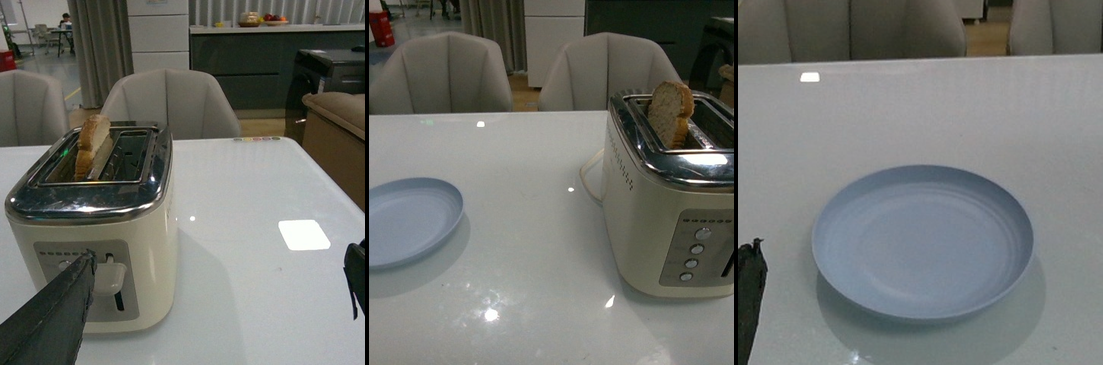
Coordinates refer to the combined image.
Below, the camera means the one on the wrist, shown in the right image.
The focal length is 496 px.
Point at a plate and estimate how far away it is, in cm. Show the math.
Position in the image: (922, 239)
Edges: (812, 243), (1033, 243)
Size in the image = 1033 - 812 = 221 px
Actual size ~ 19.4 cm
Depth = focal length * actual size / size in the image = 496 * 19.4 / 221 = 43.5 cm
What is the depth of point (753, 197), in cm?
53.6
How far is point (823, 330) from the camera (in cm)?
38.5
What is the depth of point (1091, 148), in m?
0.605
